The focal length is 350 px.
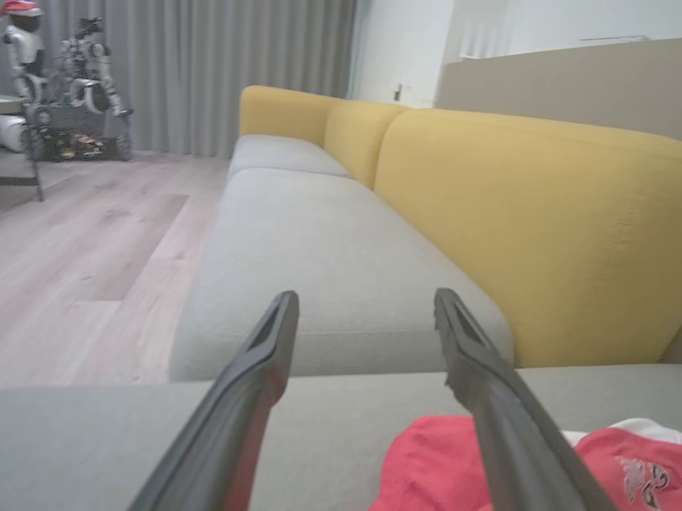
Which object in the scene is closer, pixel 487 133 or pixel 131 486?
pixel 131 486

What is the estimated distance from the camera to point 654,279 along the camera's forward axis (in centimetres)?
51.1

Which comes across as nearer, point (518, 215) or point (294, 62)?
point (518, 215)

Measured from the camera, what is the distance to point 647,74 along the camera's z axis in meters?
0.721

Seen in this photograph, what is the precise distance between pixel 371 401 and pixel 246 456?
29.8 centimetres

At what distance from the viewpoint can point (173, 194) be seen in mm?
2134

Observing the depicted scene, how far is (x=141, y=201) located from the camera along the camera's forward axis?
193.3cm

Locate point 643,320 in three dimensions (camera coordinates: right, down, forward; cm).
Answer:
(52.4, 11.2, 55.1)

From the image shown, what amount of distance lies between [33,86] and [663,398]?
3.732 m

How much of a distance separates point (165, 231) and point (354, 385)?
1478 millimetres

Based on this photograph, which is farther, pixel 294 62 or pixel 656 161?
pixel 294 62

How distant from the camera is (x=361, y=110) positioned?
1.795 m

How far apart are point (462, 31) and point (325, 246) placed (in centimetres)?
142.5

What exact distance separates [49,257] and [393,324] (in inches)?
52.19

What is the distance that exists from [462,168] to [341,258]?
43.0 centimetres

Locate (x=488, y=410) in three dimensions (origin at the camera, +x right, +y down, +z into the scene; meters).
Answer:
(0.030, 0.032, 0.067)

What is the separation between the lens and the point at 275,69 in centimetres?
322.4

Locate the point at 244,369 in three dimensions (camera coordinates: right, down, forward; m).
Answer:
(-0.021, 0.025, 0.077)

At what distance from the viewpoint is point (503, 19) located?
155.8cm

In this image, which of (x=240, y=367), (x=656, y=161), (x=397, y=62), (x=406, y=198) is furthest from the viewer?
(x=397, y=62)

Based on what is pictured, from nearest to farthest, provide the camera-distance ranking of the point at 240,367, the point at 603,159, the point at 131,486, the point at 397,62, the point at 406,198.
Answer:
1. the point at 240,367
2. the point at 131,486
3. the point at 603,159
4. the point at 406,198
5. the point at 397,62

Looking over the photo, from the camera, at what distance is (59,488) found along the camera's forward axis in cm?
23.1

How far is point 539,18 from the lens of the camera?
54.03 inches
